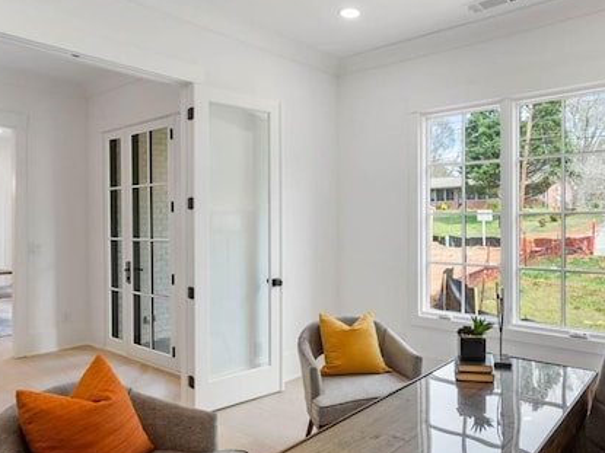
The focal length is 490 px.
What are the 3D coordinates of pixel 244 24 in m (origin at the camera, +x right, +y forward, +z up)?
(-0.43, 3.74, 1.53)

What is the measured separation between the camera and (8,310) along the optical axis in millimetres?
7881

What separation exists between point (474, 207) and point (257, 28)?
220 cm

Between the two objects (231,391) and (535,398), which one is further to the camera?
(231,391)

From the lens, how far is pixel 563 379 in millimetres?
2156

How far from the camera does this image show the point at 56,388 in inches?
82.6

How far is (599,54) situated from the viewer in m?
3.04

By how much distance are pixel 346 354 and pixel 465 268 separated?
1.43m

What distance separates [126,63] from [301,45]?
157cm

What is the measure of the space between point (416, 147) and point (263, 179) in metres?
1.31

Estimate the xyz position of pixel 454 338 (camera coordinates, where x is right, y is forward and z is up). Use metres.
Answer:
(1.22, 3.82, -0.90)

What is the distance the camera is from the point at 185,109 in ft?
11.7

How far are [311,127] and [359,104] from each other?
0.50 metres

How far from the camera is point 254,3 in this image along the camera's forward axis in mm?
3415

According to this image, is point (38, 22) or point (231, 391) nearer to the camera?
point (38, 22)

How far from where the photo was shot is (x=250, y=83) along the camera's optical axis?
153 inches

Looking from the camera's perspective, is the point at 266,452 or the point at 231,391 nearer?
the point at 266,452

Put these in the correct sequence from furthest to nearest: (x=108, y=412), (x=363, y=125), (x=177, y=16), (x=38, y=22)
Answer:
(x=363, y=125)
(x=177, y=16)
(x=38, y=22)
(x=108, y=412)

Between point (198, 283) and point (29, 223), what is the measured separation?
279 cm

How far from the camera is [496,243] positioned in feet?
11.9

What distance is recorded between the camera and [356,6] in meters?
3.39

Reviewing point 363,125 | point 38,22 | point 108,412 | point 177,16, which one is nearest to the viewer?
point 108,412

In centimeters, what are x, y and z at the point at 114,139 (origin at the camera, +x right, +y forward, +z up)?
(-199, 546, 94)
